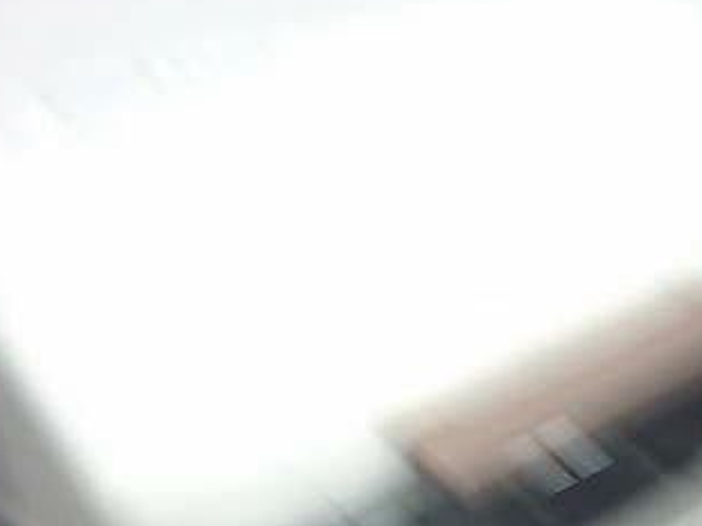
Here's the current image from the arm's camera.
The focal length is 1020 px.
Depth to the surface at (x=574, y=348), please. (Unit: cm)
About 31.9 cm
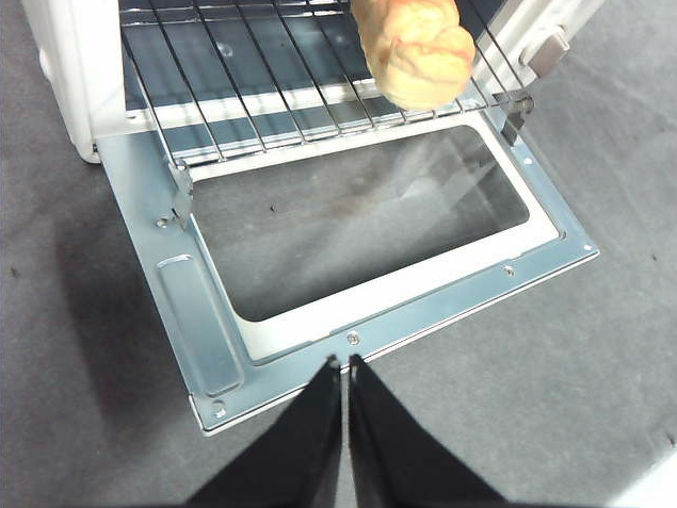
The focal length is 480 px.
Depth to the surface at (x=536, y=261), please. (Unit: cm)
About 32.2 cm
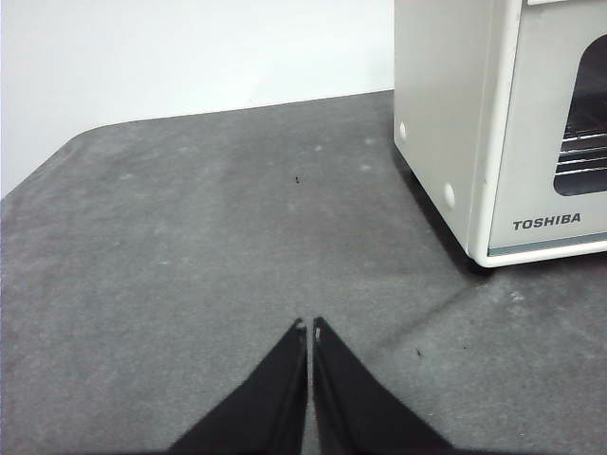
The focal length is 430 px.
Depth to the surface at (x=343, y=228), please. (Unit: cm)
About 37.9 cm
